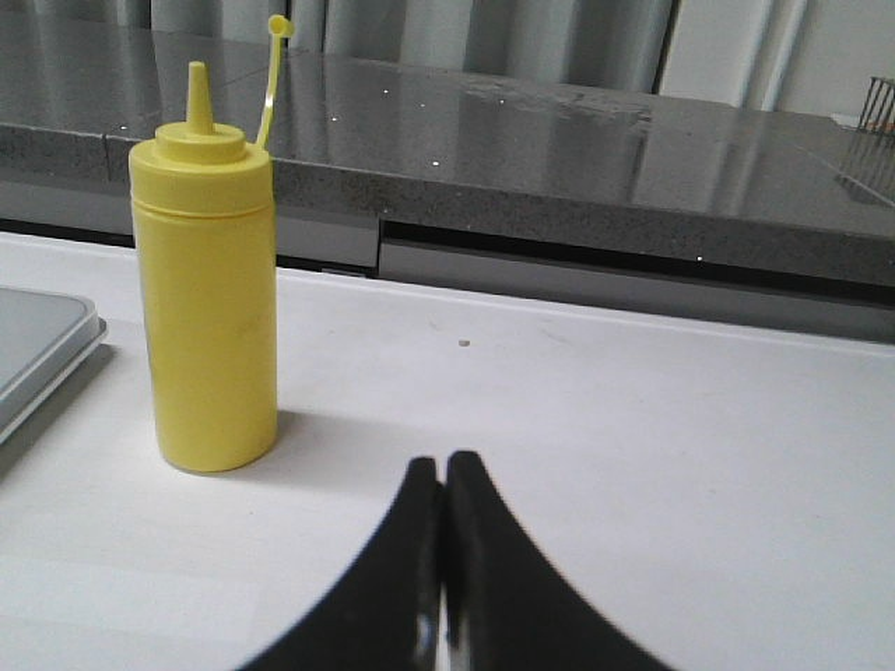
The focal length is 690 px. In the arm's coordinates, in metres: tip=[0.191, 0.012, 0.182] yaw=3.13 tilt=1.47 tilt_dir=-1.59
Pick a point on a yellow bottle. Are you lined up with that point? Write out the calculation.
Yellow bottle: at (200, 181)
Spot straight below the gripper: below the image
Offset right in the image ≈ -0.106 m
Offset up in the image ≈ 0.195 m
Image right, in the arm's axes = (cos(yaw), sin(yaw)) = (cos(3.13), sin(3.13)) = (-1.000, 0.012)
Image up, in the arm's axes = (-sin(yaw), cos(yaw)) = (-0.012, -1.000)
Move = offset right × image right + offset up × image up = -0.106 × (-1.000, 0.012) + 0.195 × (-0.012, -1.000) = (0.104, -0.196) m
New position = tip + move = (0.191, 0.012) + (0.104, -0.196) = (0.295, -0.184) m
Distance to move = √(0.104² + (-0.196)²) = 0.222 m
Lined up (within 0.02 m)? 0.222 ≥ 0.02, so no
